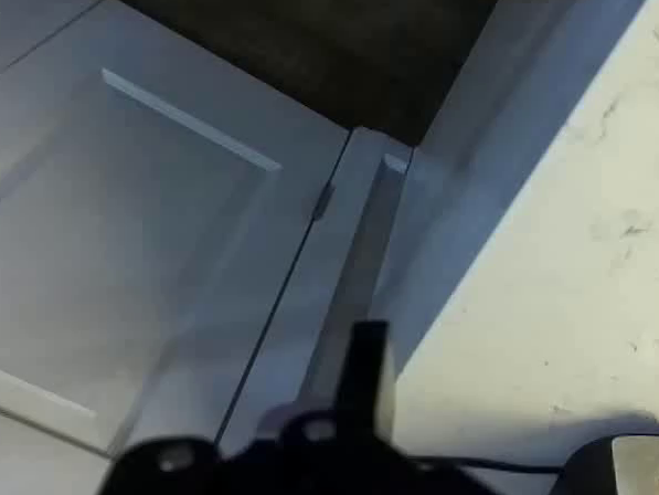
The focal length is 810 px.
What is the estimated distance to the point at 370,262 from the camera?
105.7 cm

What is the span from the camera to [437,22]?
3.940 feet

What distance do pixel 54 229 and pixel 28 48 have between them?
0.313 meters

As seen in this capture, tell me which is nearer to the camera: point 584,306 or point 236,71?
point 584,306

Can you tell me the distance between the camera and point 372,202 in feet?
3.841

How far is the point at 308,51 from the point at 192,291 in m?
0.475

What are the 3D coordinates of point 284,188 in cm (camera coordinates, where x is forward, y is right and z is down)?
(116.5, -6.0, -8.2)

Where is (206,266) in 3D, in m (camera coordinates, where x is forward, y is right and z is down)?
(1.020, -0.144, 0.024)

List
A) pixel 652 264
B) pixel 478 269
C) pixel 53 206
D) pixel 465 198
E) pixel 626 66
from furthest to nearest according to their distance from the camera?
pixel 53 206 → pixel 465 198 → pixel 478 269 → pixel 652 264 → pixel 626 66

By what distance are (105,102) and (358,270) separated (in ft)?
1.331

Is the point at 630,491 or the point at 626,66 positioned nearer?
the point at 626,66

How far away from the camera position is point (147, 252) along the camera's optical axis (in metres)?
1.000

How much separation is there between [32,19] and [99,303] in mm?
475

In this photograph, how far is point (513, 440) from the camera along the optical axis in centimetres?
59.9

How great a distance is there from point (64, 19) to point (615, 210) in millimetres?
965

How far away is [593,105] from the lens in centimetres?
45.8

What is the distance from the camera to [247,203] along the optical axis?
1.118 metres

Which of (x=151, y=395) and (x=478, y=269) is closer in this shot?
(x=478, y=269)

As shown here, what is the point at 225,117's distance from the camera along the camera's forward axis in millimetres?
1231

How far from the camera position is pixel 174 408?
0.885 m

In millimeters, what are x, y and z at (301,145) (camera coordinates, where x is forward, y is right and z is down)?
(1255, -38, -154)

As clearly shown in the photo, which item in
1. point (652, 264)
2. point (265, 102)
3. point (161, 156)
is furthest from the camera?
point (265, 102)

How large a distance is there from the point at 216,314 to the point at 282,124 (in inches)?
15.92
